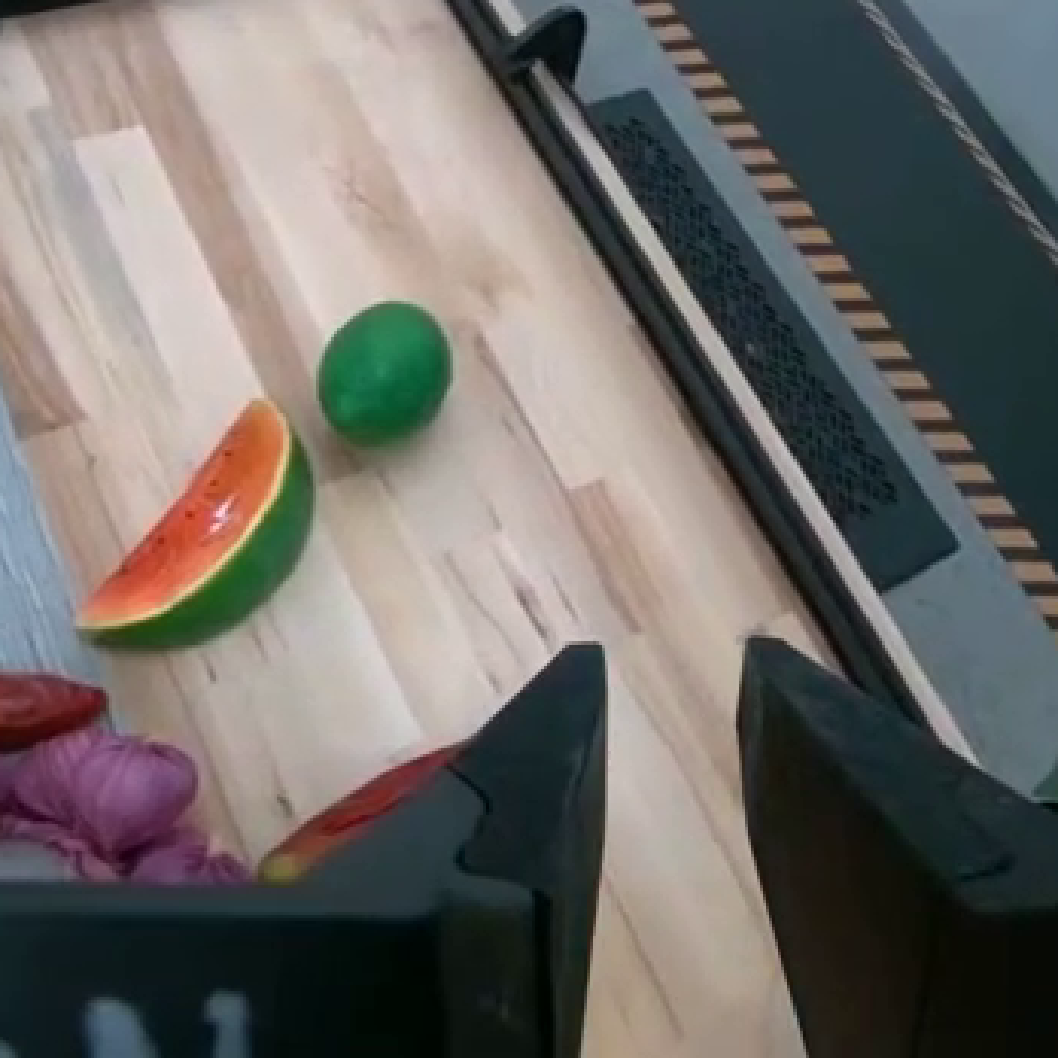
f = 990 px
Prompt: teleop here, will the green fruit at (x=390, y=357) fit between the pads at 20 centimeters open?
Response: yep

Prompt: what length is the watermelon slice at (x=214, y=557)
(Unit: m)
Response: roughly 0.124 meters

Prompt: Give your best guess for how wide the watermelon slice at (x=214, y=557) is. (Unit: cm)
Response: roughly 6.8 centimeters

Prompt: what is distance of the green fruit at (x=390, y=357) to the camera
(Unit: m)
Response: roughly 0.513 meters

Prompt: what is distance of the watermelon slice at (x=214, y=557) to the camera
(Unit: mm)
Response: roughly 471 millimeters

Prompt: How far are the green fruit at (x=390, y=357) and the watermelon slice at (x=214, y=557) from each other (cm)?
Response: roughly 13.5 centimeters

